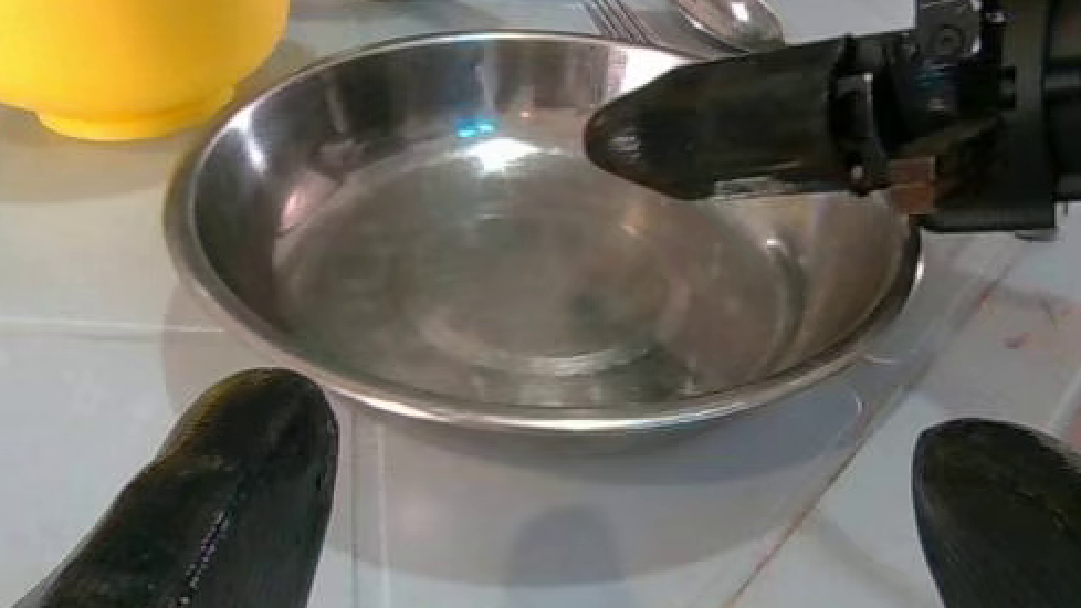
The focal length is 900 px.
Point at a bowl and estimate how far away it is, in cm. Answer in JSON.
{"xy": [401, 219], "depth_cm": 23.0}
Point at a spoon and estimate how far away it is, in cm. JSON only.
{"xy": [715, 3], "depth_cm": 33.4}
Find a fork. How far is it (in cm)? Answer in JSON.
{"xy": [615, 14], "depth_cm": 35.1}
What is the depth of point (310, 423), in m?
0.09
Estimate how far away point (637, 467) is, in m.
0.18
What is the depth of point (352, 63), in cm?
23.3
